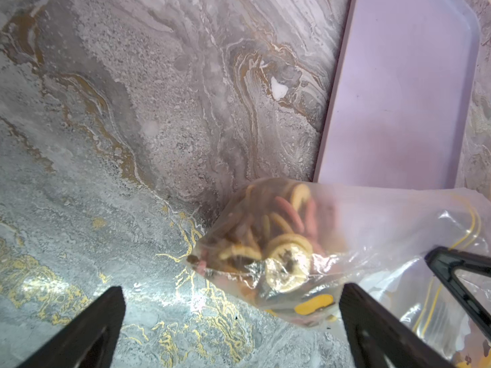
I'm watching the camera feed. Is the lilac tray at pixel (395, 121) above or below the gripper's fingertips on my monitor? Above.
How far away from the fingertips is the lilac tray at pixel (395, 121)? 0.308 m.
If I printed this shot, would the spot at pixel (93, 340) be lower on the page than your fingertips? Yes.
